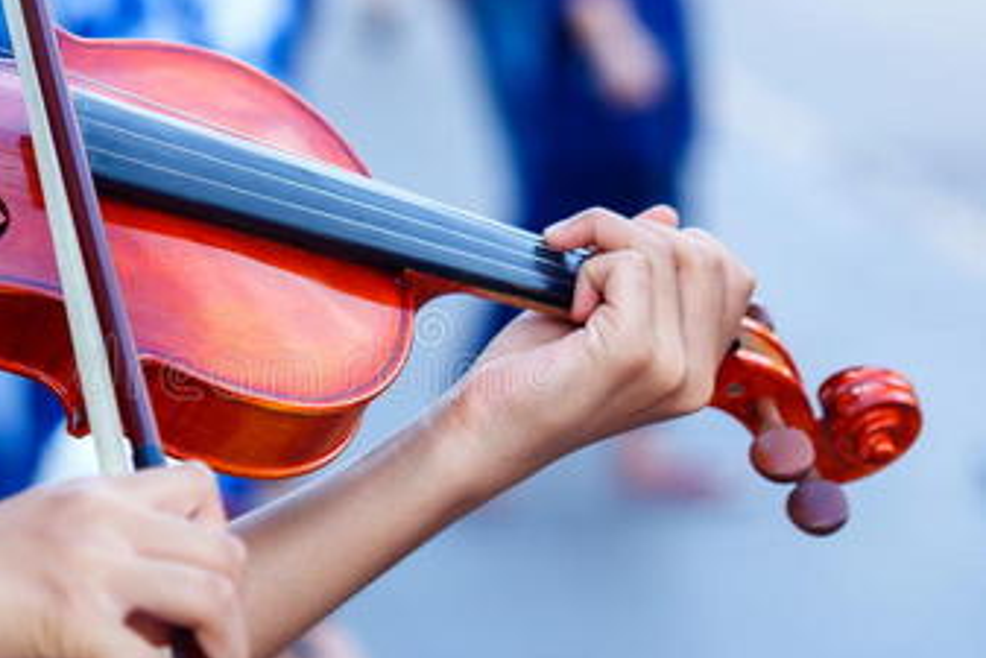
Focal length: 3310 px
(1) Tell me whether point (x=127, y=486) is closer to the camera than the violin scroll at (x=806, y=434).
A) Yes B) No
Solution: A
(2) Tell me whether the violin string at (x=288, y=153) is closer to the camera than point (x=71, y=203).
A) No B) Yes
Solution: A
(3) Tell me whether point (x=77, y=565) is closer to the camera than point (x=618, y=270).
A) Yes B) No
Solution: A
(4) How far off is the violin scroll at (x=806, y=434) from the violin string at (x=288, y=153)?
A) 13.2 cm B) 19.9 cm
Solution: B
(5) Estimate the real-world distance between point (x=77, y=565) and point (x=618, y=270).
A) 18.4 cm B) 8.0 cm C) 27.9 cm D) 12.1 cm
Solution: C
